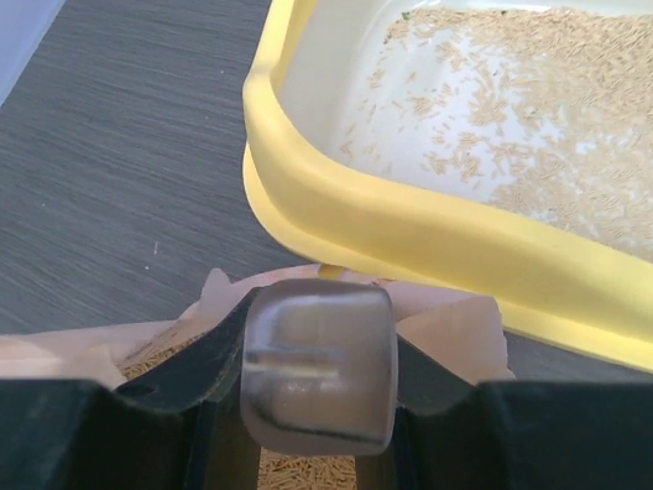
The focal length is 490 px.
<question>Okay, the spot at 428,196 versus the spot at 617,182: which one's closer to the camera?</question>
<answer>the spot at 428,196</answer>
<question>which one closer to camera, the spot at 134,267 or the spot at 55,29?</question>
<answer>the spot at 134,267</answer>
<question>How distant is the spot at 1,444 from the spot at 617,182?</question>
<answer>approx. 371 millimetres</answer>
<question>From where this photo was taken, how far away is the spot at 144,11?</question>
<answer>approx. 476 millimetres</answer>
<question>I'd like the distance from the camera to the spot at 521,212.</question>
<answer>approx. 337 millimetres</answer>
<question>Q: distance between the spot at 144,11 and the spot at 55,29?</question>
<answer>approx. 105 millimetres</answer>
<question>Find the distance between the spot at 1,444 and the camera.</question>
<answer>approx. 31 millimetres</answer>
